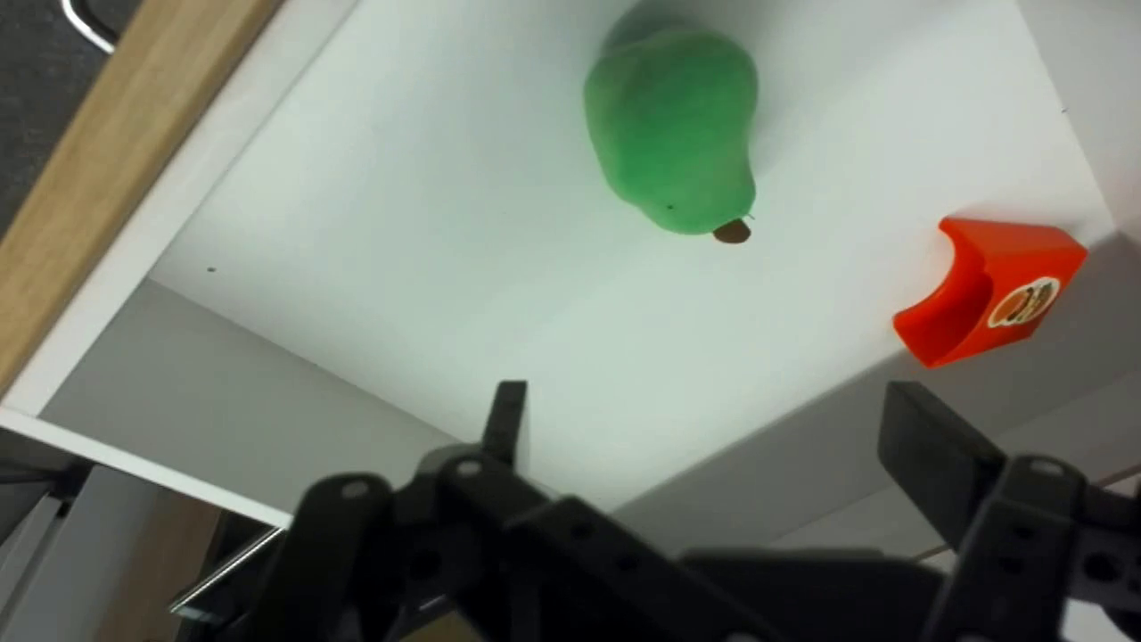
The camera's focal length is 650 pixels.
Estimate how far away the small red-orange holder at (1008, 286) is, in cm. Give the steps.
Actual size ≈ 7.6 cm
Edge pixels: (953, 362), (1020, 223)
Apparent size = √((1020 − 953)² + (362 − 223)²) = 154 px
Depth = focal length × actual size / apparent size = 650 × 7.6 / 154 = 32.1 cm
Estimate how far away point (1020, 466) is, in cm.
11.6
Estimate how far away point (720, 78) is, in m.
0.221
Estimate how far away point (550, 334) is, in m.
0.365
